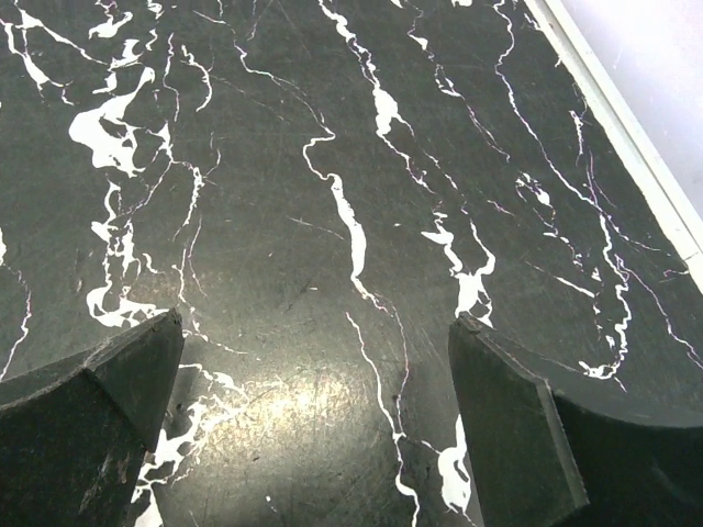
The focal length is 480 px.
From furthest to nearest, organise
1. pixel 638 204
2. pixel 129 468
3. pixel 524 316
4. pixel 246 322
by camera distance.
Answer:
pixel 638 204 > pixel 524 316 > pixel 246 322 > pixel 129 468

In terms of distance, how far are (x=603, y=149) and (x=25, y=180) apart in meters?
0.264

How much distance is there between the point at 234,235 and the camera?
18.9 centimetres

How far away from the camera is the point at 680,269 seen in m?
0.220

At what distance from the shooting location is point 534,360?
4.05 inches

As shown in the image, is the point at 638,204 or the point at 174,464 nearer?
the point at 174,464

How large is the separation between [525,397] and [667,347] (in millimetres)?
149

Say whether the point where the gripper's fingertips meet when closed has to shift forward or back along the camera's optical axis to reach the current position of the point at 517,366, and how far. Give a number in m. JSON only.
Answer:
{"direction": "back", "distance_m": 0.050}

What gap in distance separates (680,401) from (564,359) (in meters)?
0.050

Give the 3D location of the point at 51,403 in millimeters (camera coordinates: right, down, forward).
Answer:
(-52, 24, 79)

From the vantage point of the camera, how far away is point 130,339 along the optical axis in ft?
0.384

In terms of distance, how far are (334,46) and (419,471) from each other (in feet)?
0.656

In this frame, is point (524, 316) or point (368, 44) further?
point (368, 44)

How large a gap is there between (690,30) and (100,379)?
31.3cm

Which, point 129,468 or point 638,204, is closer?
point 129,468

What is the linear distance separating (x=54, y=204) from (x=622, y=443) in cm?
19.8

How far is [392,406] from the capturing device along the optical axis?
172mm

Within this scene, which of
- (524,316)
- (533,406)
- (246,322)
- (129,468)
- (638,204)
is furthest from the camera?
(638,204)

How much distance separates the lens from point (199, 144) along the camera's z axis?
0.204 m

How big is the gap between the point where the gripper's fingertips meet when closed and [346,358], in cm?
3.4

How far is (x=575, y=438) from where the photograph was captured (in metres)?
0.074

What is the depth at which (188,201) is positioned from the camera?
192mm

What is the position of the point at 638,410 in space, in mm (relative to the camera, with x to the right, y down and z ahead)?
(43, 22, 72)

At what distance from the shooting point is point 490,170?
0.225m

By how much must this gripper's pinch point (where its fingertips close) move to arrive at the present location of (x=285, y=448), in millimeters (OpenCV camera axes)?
(-10, 44, 11)

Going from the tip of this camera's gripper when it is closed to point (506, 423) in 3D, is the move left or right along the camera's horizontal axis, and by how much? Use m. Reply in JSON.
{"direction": "right", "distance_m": 0.045}

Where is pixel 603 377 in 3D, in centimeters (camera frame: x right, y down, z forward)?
(10.0, 4.5, 19.1)
